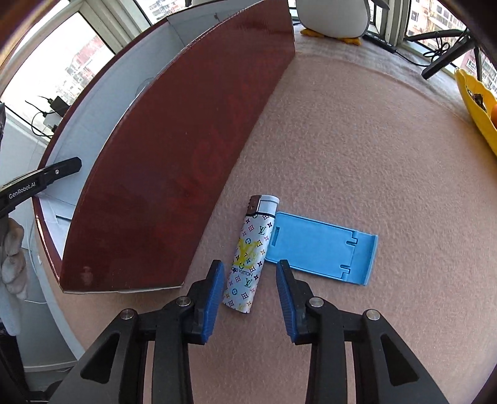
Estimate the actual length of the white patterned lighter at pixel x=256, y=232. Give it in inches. about 3.2 in
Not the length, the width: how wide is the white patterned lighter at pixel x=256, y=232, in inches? about 0.8 in
